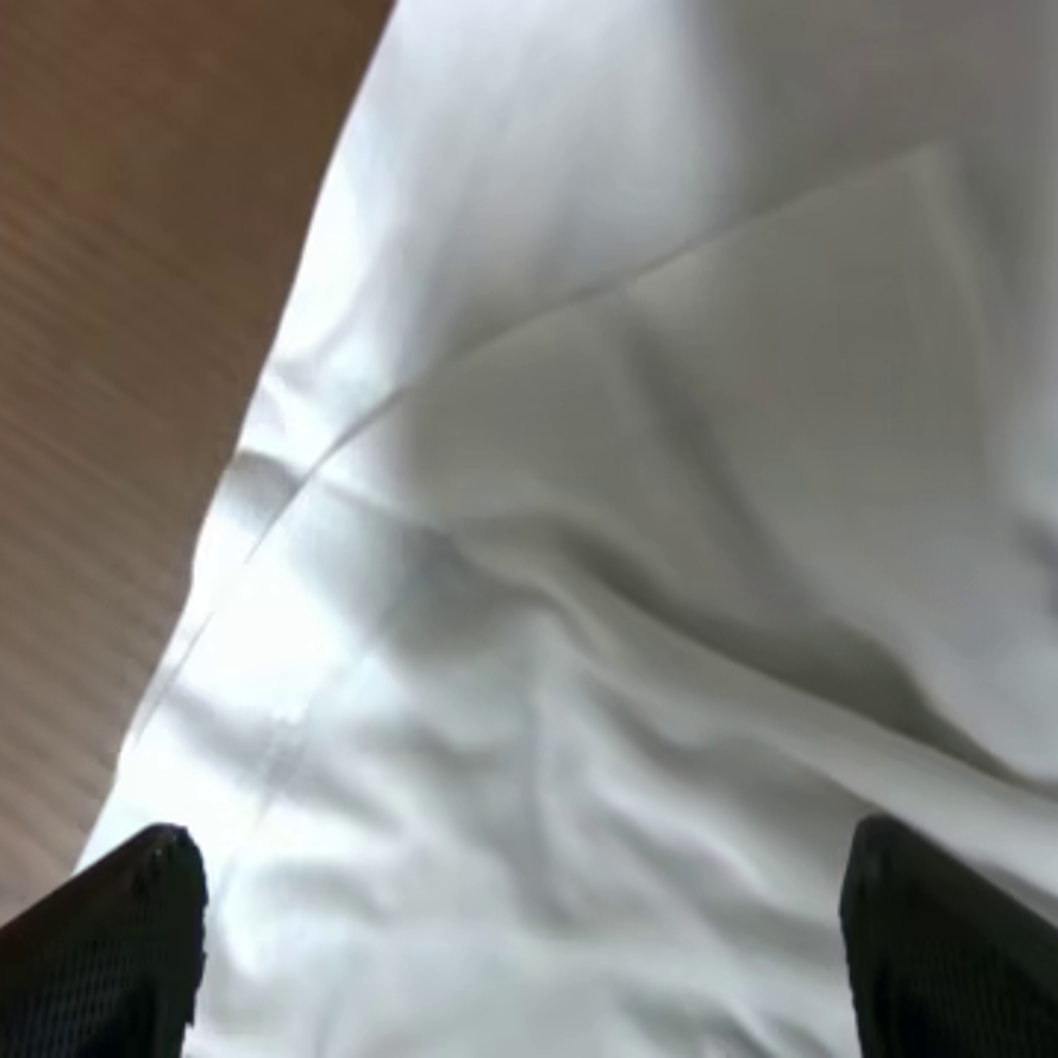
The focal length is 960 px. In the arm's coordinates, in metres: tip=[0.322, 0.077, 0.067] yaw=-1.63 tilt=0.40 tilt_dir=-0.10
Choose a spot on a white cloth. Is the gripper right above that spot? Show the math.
White cloth: pixel (839, 436)
Where the gripper would land: (491, 689)
Error right in the picture ≈ 0.062 m
Error up in the picture ≈ 0.047 m
Picture right, in the arm's axes = (cos(yaw), sin(yaw)) = (cos(-1.63), sin(-1.63)) = (-0.059, -0.998)
Picture up, in the arm's axes = (-sin(yaw), cos(yaw)) = (0.998, -0.059)
Move = error right * picture right + error up * picture up = 0.062 * (-0.059, -0.998) + 0.047 * (0.998, -0.059) = (0.043, -0.065) m
Goal = tip + move = (0.322, 0.077) + (0.043, -0.065) = (0.365, 0.012) m
Length of the move = sqrt(0.043^2 + (-0.065)^2) = 0.078 m
Lined up (within 0.02 m)? 0.078 >= 0.02, so no
